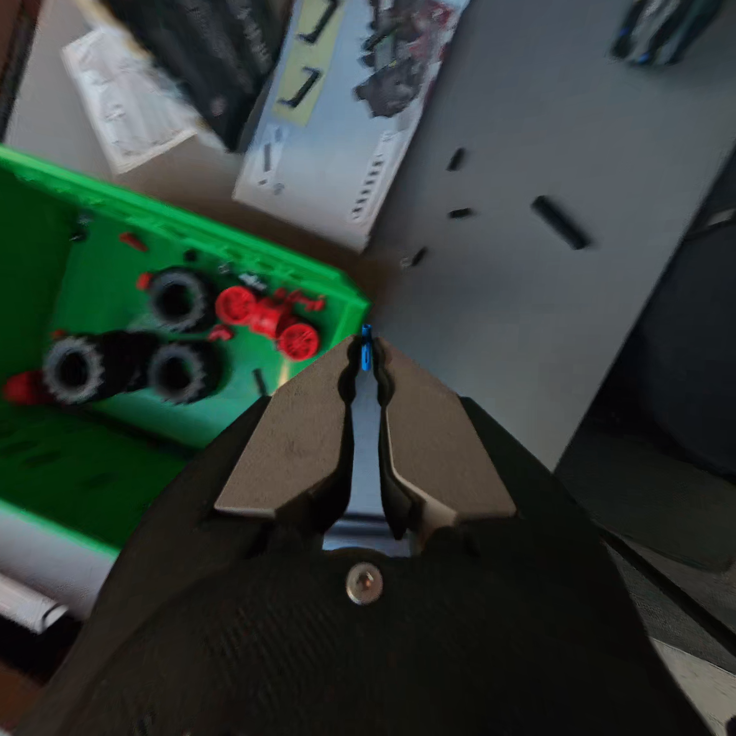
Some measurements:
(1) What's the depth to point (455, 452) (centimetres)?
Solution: 8 cm
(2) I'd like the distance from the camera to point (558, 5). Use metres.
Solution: 0.24 m
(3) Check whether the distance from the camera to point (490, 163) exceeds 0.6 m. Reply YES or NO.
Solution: NO
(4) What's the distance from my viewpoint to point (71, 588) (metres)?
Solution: 0.32 m
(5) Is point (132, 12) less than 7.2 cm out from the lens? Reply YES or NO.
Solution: NO
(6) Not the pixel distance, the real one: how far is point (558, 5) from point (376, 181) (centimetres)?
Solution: 19 cm
